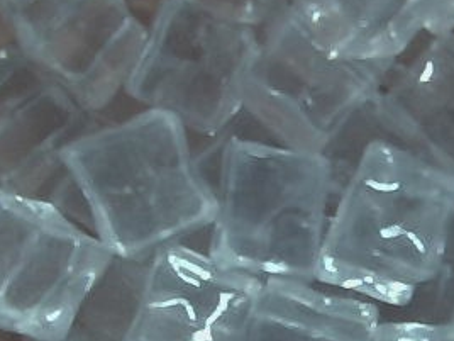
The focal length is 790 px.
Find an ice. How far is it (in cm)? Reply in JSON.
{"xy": [383, 243], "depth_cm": 14.9}
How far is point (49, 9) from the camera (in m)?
0.154
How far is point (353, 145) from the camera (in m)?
0.153
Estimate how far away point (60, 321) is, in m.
0.152
